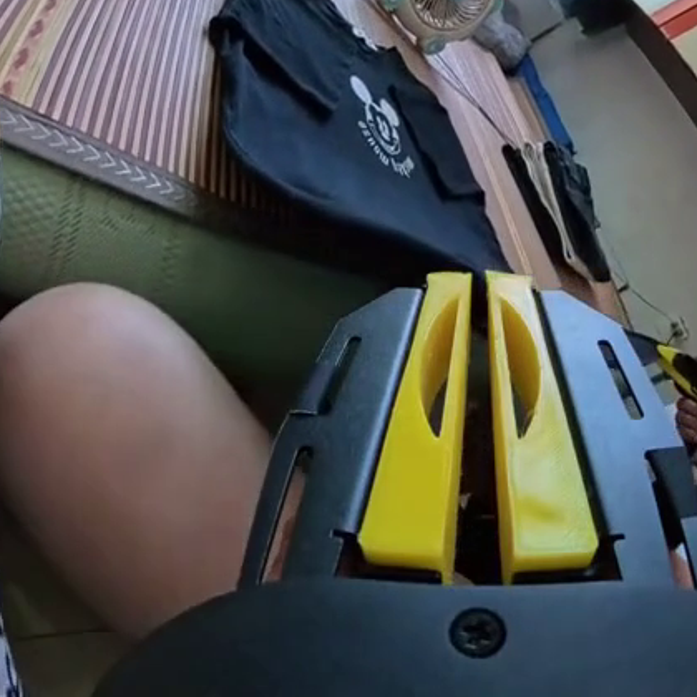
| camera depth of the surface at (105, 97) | 37 centimetres. |
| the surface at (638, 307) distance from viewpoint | 201 centimetres. |
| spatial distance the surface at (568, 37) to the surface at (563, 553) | 311 centimetres. |
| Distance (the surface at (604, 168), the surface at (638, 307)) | 80 centimetres. |
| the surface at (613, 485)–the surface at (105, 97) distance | 48 centimetres. |
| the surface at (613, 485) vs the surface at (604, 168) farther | The surface at (604, 168). |
